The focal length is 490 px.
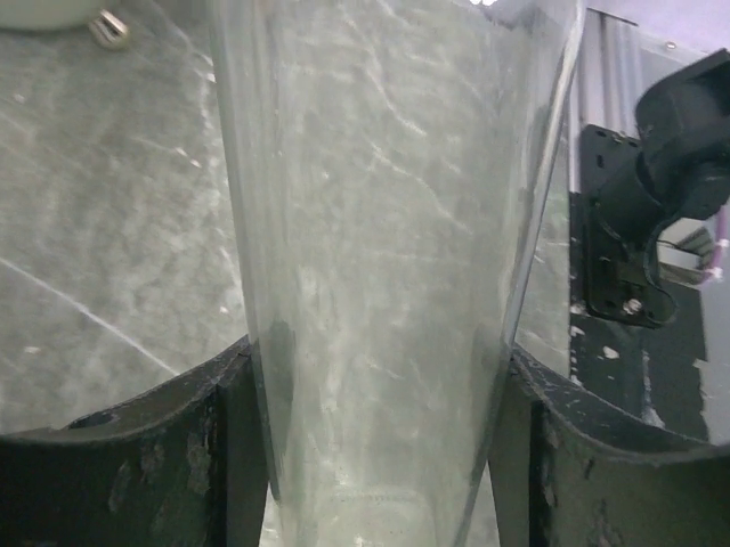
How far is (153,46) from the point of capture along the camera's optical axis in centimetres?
41.6

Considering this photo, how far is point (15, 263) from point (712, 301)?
0.53 meters

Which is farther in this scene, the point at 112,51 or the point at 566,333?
the point at 112,51

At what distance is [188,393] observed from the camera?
9.3 centimetres

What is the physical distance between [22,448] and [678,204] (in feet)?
1.26

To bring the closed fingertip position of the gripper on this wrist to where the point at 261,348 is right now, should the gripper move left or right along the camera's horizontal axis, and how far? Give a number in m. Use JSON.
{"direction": "left", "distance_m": 0.032}

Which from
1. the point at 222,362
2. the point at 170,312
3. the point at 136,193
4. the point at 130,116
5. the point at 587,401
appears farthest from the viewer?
the point at 130,116

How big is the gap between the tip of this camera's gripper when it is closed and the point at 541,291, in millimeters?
267

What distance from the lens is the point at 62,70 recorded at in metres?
0.39

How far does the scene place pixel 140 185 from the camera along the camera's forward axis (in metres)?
0.36

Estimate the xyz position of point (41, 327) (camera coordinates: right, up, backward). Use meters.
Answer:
(-0.193, -0.033, -0.310)

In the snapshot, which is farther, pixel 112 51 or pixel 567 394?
pixel 112 51

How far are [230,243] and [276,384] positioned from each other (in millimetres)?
249

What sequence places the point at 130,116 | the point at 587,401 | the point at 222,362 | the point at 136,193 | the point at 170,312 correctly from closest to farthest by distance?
the point at 587,401, the point at 222,362, the point at 170,312, the point at 136,193, the point at 130,116

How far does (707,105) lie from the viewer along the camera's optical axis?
0.29m

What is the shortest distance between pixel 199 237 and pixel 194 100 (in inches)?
4.84

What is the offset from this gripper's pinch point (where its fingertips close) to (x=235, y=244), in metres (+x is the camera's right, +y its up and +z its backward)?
(-0.097, 0.039, -0.205)

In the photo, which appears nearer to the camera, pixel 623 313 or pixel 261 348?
pixel 261 348

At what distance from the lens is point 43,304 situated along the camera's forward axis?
12.44 inches

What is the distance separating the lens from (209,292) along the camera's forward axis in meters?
0.34

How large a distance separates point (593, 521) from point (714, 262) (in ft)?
1.51

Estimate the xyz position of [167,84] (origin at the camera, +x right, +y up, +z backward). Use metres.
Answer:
(-0.155, 0.149, -0.402)

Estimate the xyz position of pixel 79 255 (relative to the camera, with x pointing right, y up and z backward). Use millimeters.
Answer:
(-184, 11, -333)

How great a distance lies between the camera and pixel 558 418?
7.7 cm

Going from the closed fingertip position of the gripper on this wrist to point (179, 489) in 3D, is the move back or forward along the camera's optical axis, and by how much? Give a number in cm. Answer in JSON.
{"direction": "back", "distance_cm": 7.8}

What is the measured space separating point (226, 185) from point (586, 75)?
0.39 meters

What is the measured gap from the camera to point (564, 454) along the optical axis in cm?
6.8
